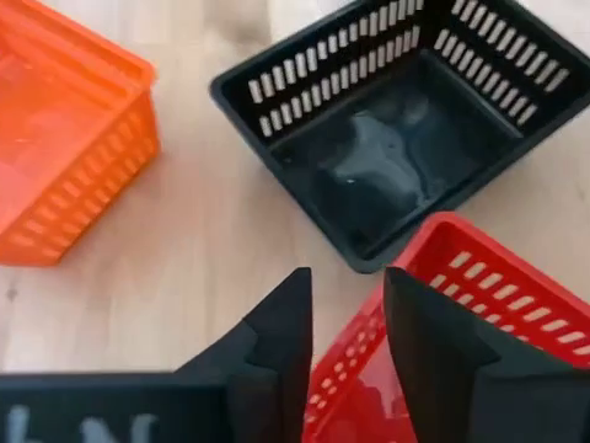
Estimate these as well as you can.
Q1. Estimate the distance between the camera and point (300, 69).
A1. 8.1 in.

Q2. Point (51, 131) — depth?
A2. 9.3 in.

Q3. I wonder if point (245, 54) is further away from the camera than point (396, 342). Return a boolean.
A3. True

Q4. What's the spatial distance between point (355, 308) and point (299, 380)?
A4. 4.8 in.

